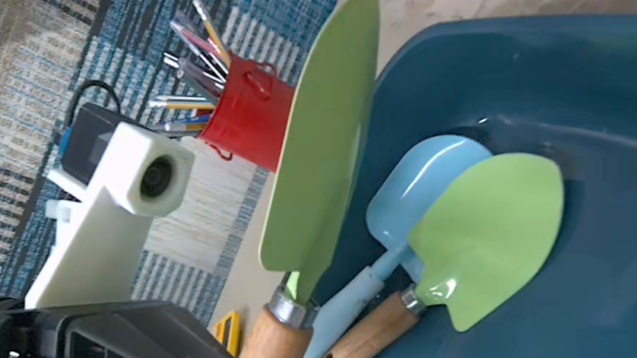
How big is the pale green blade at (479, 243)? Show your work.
Actual size: about 10.5 cm
Edge pixels: (427, 304), (552, 161)
Apparent size = sqrt((552 - 427)^2 + (304 - 161)^2) = 190 px
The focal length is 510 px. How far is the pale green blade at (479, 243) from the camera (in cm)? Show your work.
Distance = focal length * actual size / apparent size = 510 * 10.5 / 190 = 28.2 cm
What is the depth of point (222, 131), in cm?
52.1
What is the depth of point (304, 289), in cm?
19.4
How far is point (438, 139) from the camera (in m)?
0.324
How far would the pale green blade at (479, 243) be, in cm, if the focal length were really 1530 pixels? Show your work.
Distance = focal length * actual size / apparent size = 1530 * 10.5 / 190 = 84.6 cm
